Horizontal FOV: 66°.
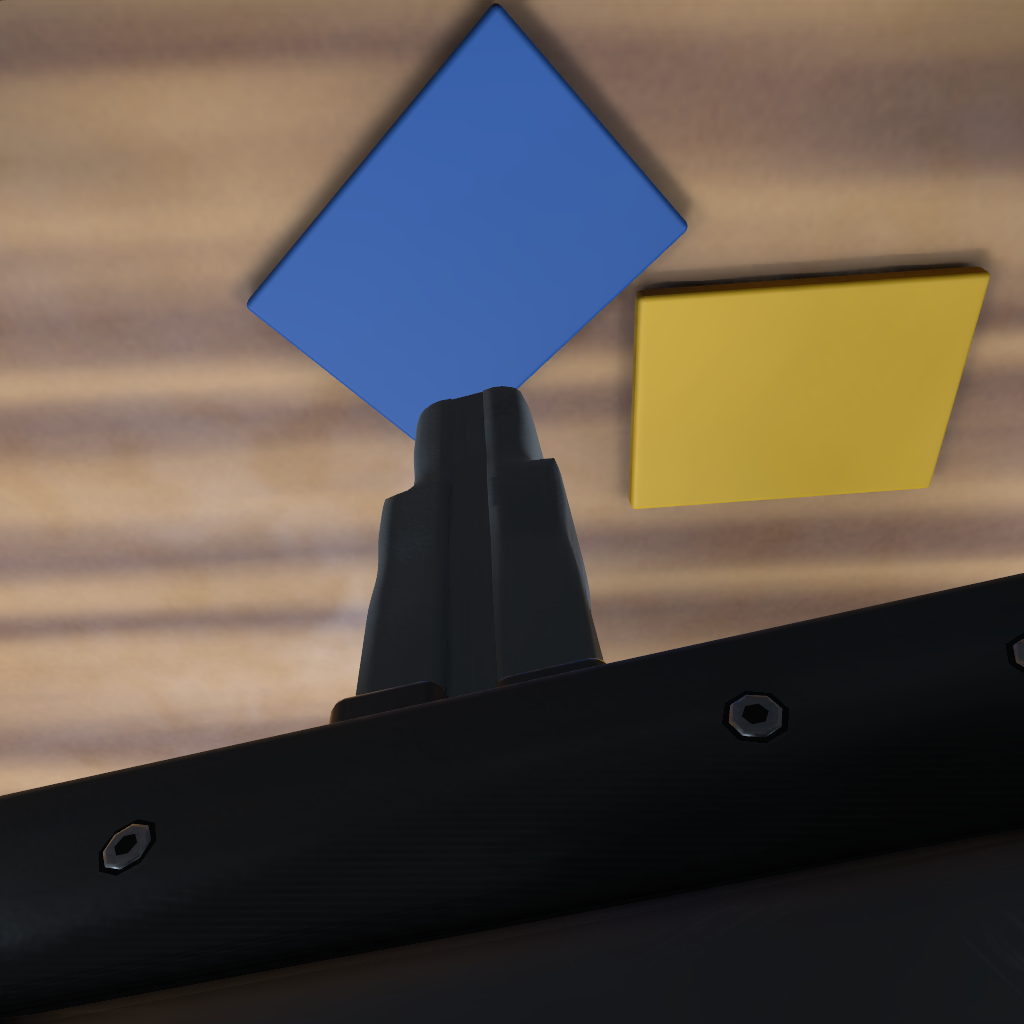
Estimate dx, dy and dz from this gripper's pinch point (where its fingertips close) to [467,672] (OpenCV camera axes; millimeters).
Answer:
(1, 32, -63)

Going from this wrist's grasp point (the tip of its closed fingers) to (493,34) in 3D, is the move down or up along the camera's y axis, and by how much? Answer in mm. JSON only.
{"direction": "up", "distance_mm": 108}

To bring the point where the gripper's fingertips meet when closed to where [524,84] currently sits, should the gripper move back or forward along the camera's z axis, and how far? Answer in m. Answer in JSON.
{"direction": "forward", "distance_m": 0.058}

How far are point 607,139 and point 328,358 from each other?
0.10 meters

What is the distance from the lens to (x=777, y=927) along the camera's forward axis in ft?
0.15

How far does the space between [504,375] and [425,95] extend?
0.273ft

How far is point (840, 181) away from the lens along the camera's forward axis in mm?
235

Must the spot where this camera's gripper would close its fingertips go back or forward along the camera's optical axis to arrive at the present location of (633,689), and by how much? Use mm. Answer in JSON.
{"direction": "back", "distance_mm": 88}

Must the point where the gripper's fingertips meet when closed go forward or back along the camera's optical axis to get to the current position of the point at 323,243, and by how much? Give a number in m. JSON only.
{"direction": "forward", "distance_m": 0.078}

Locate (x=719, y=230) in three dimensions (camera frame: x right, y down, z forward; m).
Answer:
(0.063, -0.086, 0.241)

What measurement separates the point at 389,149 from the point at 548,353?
75 mm

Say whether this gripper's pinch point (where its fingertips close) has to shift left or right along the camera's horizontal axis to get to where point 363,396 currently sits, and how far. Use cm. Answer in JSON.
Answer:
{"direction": "left", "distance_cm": 4.3}

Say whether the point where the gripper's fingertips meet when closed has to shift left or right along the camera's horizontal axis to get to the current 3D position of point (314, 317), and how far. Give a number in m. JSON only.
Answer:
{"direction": "left", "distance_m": 0.055}

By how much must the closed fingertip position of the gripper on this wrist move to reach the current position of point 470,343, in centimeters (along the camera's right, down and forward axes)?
(-0.7, -3.9, 9.8)

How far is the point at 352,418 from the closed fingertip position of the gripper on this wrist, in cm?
13.0

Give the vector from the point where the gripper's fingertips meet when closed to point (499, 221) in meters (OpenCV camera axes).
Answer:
(0.002, -0.070, 0.077)

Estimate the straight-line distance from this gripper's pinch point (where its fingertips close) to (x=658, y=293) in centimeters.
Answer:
11.9

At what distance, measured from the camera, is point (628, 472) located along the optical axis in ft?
0.95

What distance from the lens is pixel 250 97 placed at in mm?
215

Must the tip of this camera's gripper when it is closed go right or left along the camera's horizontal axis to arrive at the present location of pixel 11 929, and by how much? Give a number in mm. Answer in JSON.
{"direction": "left", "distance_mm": 32}
